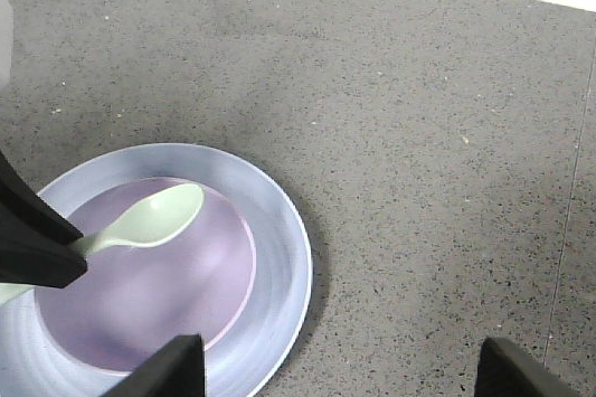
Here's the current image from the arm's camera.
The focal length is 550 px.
Quick one: lateral offset from the jaws to the mint-green spoon, in centimetres? Count right as positive. Answer: -10.0
What's the depth to the mint-green spoon, in centimetres? Answer: 31.6
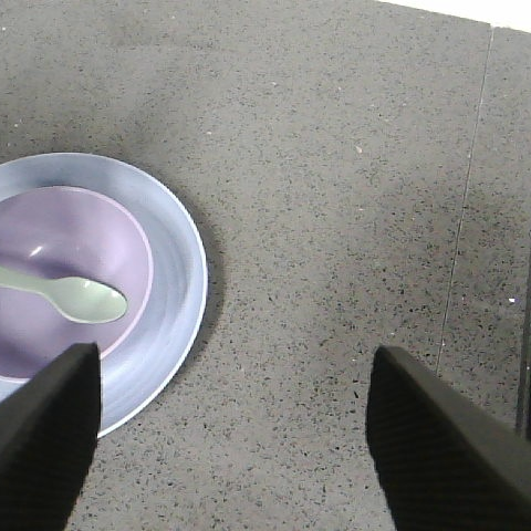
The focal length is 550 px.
Quick one: lateral offset from the jaws to the lavender bowl seen at (53, 231), in centimetres? Count right as positive. Answer: -13.1
What's the depth to the lavender bowl seen at (53, 231), in centimetres? Answer: 39.9
